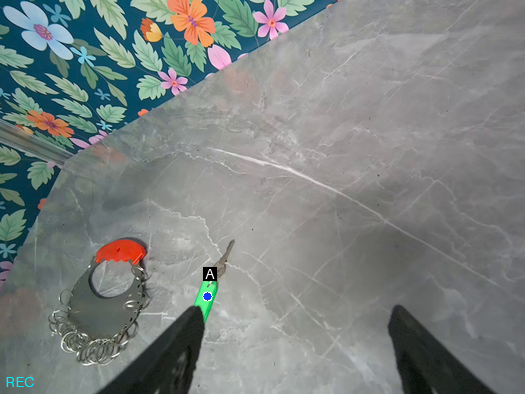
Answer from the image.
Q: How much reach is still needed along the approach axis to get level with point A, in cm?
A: 9.4 cm
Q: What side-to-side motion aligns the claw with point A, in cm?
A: left by 8.6 cm
